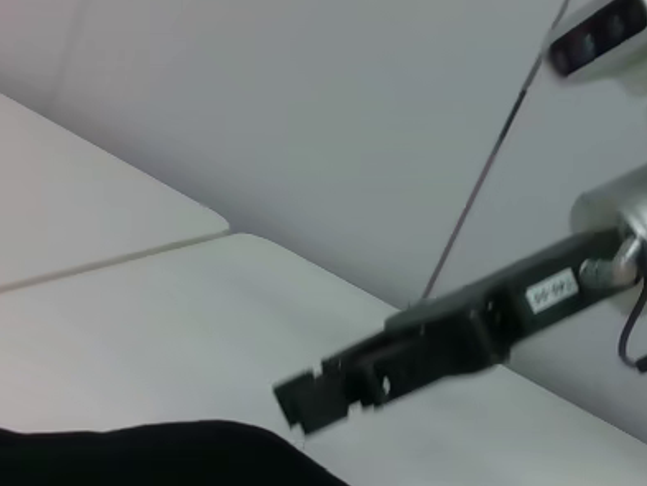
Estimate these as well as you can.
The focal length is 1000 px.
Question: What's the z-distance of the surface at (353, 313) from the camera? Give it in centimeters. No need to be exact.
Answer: 76 cm.

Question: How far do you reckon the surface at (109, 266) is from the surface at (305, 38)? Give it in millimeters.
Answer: 283 mm.

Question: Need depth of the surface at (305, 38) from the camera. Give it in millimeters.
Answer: 833 mm.

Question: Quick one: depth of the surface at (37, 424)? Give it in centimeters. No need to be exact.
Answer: 45 cm.

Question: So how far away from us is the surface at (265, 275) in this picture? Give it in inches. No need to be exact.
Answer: 30 in.

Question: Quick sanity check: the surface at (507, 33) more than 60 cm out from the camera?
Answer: Yep.

